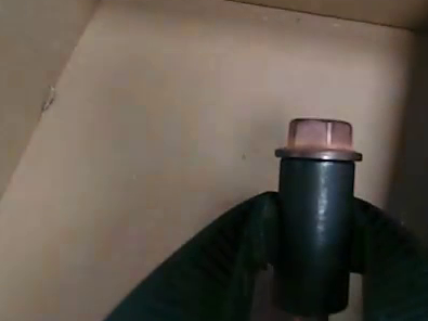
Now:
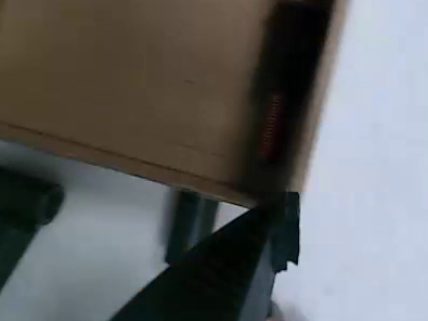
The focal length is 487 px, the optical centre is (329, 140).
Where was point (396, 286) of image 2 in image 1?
out of view
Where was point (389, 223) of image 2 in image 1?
out of view
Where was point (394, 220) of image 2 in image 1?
out of view
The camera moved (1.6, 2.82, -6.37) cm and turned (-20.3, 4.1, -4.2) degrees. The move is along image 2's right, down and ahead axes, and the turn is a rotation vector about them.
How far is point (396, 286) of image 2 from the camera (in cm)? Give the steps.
In image 1: out of view, so can't triangulate
Estimated depth ≈ 21.5 cm
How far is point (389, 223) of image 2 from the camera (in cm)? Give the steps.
In image 1: out of view, so can't triangulate
Estimated depth ≈ 21.6 cm
